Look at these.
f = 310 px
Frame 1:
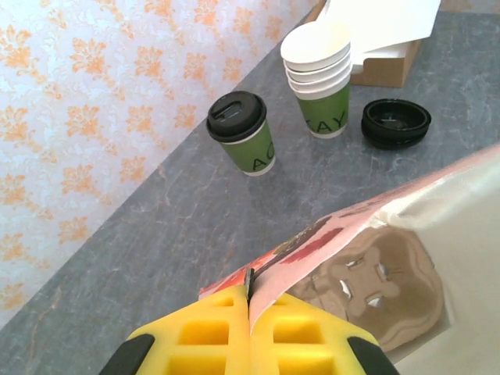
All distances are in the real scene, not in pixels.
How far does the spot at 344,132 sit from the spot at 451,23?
Looks like 30 cm.
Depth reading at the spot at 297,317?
Approximately 7 cm.
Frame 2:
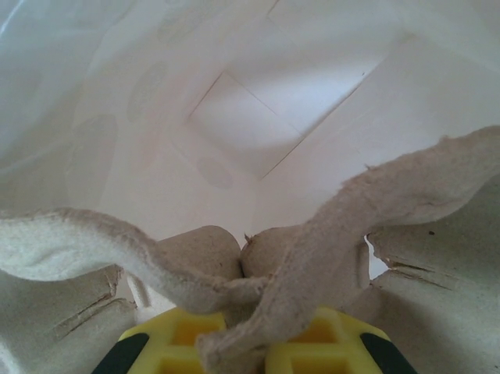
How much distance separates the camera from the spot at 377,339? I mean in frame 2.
Its depth is about 6 cm.
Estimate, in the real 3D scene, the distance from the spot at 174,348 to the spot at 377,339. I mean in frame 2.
I get 4 cm.
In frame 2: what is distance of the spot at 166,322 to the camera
Its depth is about 7 cm.
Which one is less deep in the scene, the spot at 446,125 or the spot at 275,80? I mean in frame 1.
Pretty sure it's the spot at 446,125.
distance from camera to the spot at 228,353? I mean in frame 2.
I'd say 6 cm.
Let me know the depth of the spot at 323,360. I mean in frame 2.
Depth: 6 cm.
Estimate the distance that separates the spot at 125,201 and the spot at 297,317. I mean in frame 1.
Somewhere around 56 cm.
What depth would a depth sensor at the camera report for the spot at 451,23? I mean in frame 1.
Close to 55 cm.
